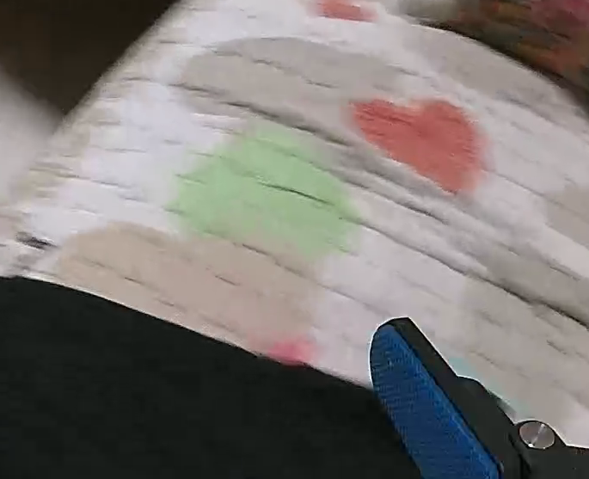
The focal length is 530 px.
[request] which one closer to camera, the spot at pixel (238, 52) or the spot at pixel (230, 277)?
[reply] the spot at pixel (230, 277)
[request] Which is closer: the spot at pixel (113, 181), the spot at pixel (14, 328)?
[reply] the spot at pixel (14, 328)
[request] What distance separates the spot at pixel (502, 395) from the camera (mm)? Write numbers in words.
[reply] two hundred sixty-five millimetres
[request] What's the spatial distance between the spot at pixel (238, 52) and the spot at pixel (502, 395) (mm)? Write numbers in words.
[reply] two hundred seventy-four millimetres
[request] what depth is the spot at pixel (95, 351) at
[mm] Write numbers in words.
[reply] two hundred thirty-one millimetres
